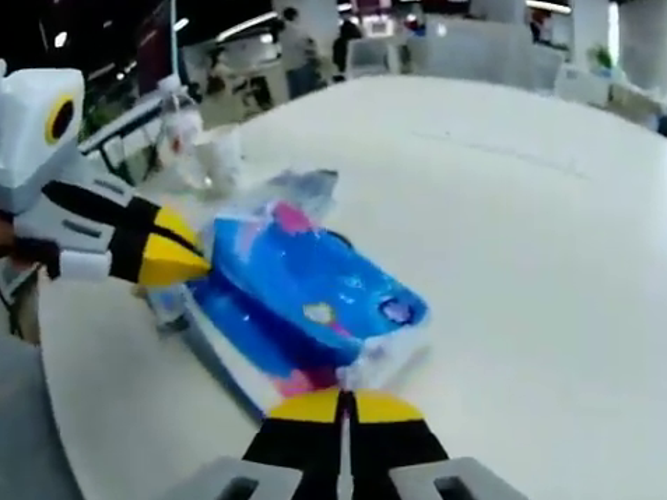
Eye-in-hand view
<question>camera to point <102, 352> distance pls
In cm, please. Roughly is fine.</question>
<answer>20</answer>
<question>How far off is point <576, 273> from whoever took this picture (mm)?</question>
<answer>177</answer>
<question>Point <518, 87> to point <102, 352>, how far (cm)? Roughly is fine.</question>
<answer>136</answer>
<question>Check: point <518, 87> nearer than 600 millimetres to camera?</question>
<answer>no</answer>
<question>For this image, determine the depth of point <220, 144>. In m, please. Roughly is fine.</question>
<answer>0.31</answer>
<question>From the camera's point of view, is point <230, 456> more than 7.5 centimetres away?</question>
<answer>yes</answer>
